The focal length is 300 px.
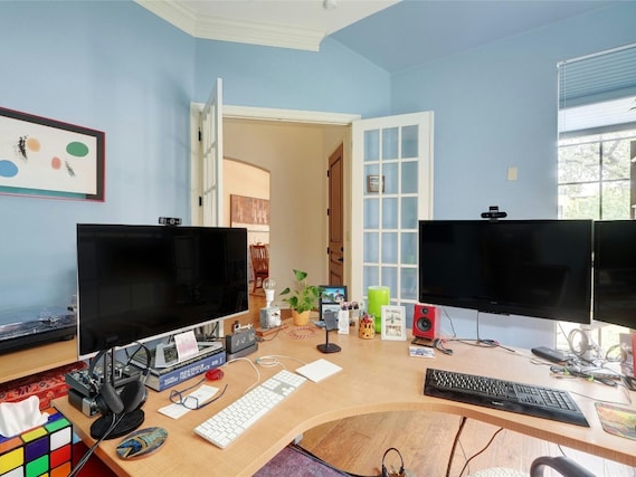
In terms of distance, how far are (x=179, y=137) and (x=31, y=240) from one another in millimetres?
1142

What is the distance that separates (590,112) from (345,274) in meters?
2.49

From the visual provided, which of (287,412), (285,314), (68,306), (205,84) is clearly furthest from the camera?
(285,314)

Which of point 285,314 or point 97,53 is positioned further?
point 285,314

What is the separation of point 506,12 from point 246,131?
3280mm

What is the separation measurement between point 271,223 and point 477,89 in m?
3.10

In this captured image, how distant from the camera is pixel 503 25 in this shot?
91.2 inches

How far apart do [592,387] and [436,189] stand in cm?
198

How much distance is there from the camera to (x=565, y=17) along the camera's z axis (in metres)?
2.24

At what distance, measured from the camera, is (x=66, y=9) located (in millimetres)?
1633

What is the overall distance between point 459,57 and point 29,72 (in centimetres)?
305

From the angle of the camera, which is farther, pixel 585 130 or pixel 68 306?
pixel 585 130

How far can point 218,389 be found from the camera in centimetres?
102

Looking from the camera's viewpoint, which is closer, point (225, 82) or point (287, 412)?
point (287, 412)

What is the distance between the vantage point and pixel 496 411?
92 cm

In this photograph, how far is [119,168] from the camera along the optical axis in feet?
6.23

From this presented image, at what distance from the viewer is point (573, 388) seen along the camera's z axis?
41.3 inches

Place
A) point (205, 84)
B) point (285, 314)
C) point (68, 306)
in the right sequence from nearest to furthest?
point (68, 306) → point (205, 84) → point (285, 314)

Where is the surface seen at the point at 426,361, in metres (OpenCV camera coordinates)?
(0.46, 0.52, 1.27)

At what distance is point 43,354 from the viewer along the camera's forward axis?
1300mm

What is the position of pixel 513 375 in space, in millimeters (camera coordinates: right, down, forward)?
(746, 525, 1137)

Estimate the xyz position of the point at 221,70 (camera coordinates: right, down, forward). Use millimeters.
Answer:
(-774, -1348, 2380)

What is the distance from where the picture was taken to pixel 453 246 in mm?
1404
